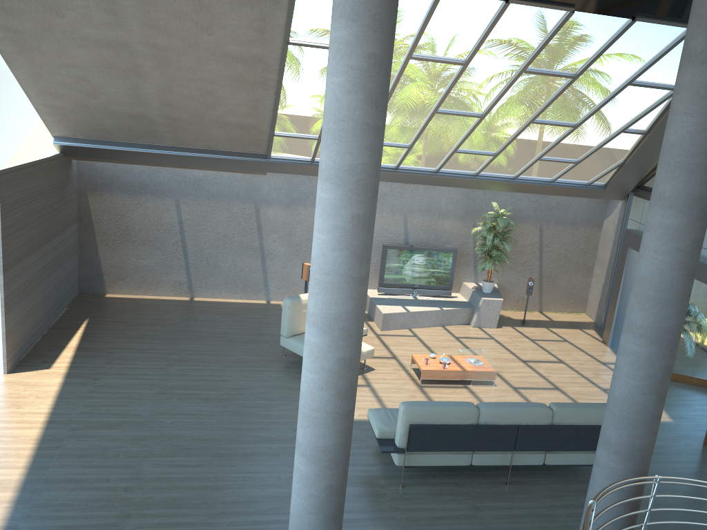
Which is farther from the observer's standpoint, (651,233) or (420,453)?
(420,453)

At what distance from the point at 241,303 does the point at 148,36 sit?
6.02m

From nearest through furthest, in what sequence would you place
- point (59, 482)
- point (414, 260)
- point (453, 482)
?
point (59, 482), point (453, 482), point (414, 260)

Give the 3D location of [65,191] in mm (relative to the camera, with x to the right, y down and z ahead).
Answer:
(-4995, -1277, 10636)

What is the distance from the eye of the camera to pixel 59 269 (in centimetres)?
1048

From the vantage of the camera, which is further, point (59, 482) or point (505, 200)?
point (505, 200)

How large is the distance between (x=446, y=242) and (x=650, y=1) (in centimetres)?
682

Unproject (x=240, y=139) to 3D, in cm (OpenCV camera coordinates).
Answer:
(-186, -207, 1009)

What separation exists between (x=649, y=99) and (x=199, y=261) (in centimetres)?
833

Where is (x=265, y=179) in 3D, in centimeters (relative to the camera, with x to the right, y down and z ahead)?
(-172, -166, 1194)

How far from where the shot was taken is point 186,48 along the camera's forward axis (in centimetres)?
761

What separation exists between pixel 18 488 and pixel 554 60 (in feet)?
25.3

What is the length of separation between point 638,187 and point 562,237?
6.42 feet

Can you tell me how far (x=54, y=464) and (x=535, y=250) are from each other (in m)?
10.1

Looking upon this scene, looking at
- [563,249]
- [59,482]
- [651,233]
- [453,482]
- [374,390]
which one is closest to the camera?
[651,233]

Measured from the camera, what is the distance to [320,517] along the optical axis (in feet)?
13.6

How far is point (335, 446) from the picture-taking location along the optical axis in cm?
405

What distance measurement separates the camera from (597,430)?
6.92 m

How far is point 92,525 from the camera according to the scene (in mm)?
5607

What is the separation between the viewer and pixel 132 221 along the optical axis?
11708 millimetres

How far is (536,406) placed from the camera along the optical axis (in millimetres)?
6832

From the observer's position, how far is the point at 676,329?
426cm

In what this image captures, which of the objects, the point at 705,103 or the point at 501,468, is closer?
the point at 705,103
